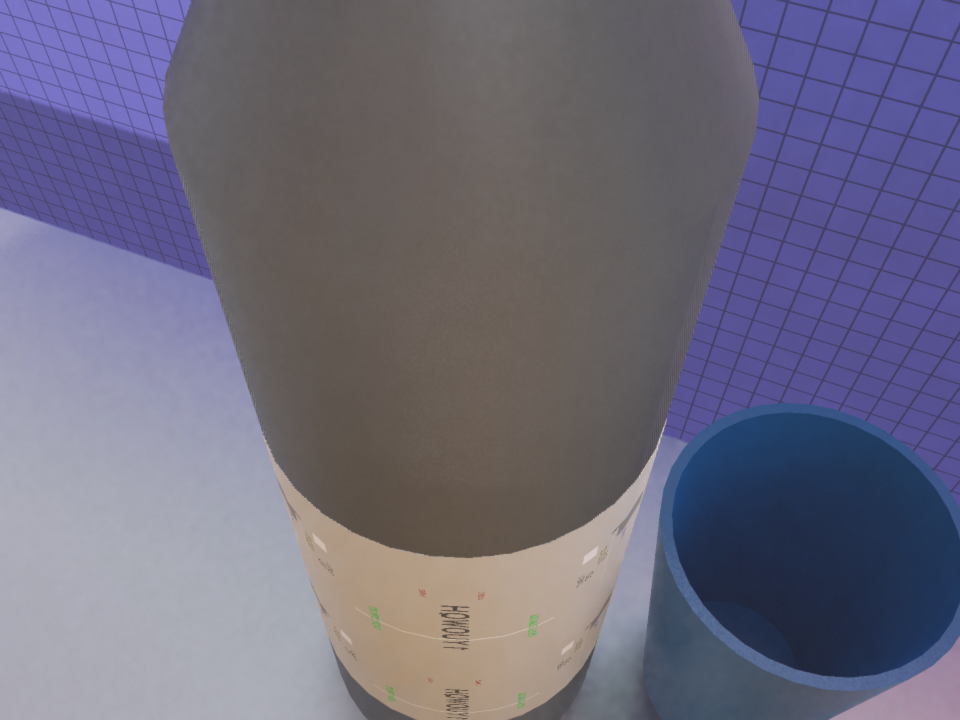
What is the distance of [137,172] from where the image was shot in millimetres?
627

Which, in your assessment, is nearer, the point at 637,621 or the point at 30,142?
the point at 637,621

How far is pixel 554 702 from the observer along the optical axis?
11.57 inches

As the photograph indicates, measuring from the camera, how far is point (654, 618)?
280 millimetres

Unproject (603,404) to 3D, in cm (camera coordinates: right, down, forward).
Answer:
(1.9, 0.7, 15.4)

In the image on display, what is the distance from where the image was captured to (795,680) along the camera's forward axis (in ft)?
0.734

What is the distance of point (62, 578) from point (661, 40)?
309 millimetres

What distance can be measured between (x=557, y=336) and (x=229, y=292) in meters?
0.051

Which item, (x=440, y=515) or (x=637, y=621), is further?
(x=637, y=621)

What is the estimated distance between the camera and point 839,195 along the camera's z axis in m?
0.431

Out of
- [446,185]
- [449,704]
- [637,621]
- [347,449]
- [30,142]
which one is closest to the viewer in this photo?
[446,185]

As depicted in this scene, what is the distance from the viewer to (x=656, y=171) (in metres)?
0.124

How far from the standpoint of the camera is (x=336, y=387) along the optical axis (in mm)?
147

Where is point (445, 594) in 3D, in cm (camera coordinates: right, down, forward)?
(-0.7, 4.8, 20.1)

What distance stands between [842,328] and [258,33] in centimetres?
42.9

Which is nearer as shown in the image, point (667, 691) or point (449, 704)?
point (449, 704)

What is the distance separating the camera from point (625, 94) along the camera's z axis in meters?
0.117

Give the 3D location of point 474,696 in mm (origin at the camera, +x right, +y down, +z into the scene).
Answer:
(-1, 87, 257)

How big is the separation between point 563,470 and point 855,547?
0.521ft

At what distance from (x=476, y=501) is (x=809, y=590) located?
0.612ft

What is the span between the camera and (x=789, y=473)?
0.285m

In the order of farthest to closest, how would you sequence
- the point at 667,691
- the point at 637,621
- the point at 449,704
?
the point at 637,621 > the point at 667,691 > the point at 449,704

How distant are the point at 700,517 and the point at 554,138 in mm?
201
